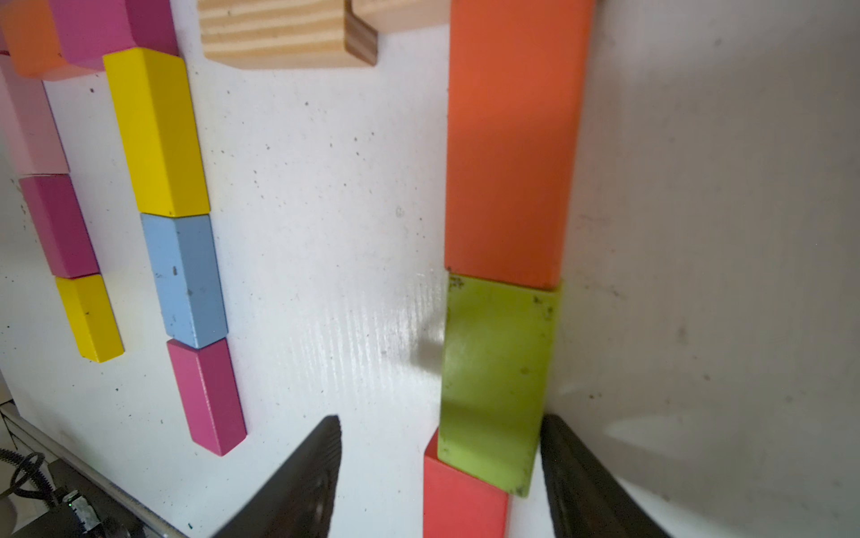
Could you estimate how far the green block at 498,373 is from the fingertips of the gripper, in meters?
Approximately 0.030 m.
